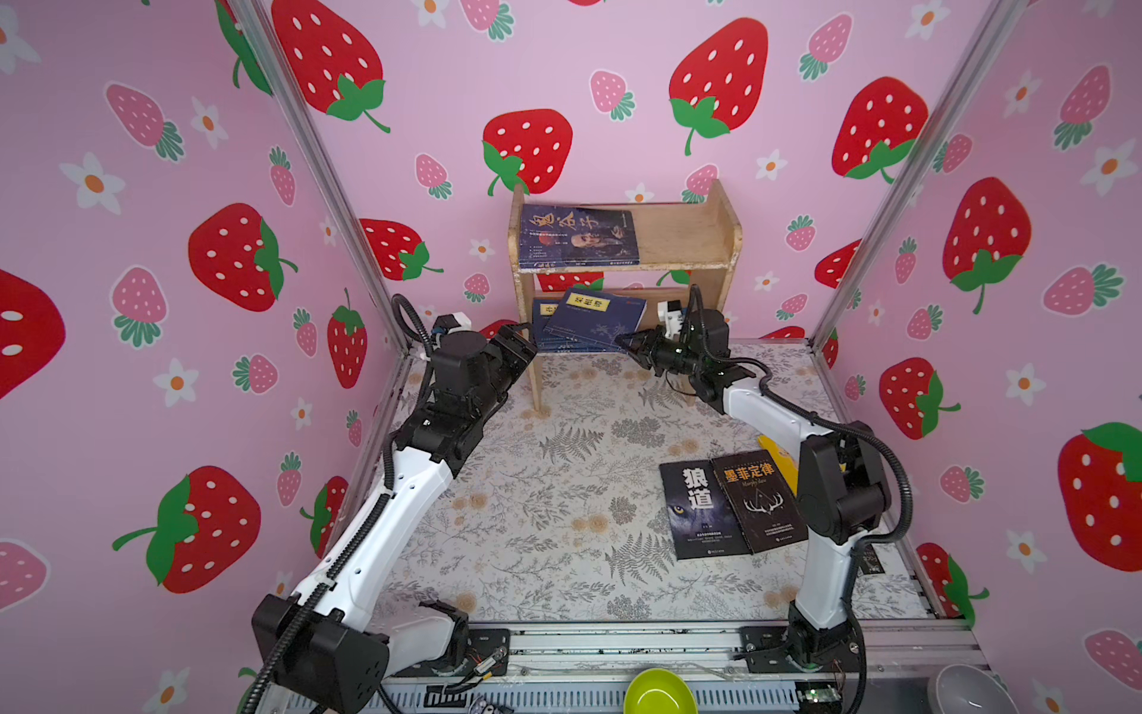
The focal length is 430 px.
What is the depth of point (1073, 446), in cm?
60.3
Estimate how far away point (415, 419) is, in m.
0.530
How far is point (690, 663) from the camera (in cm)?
74.4
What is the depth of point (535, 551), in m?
0.871
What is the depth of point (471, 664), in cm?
73.1
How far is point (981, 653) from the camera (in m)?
0.759
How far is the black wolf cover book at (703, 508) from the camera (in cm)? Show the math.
Edges: (693, 460), (713, 557)
Physical span ~ 20.6 cm
Span in the image = sqrt((713 - 693)**2 + (557 - 460)**2) = 99 px
Distance from the camera = focal length * physical span / span in the image = 430 * 20.6 / 99 = 89.5 cm
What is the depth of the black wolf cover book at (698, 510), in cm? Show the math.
Edges: (667, 516), (729, 504)
Physical span ~ 13.4 cm
Span in the image = sqrt((729 - 667)**2 + (516 - 504)**2) = 63 px
Distance from the camera = focal length * physical span / span in the image = 430 * 13.4 / 63 = 91.5 cm
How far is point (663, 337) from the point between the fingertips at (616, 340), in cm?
10.2
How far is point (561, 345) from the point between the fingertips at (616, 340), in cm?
11.7
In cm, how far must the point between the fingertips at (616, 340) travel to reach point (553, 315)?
15.7
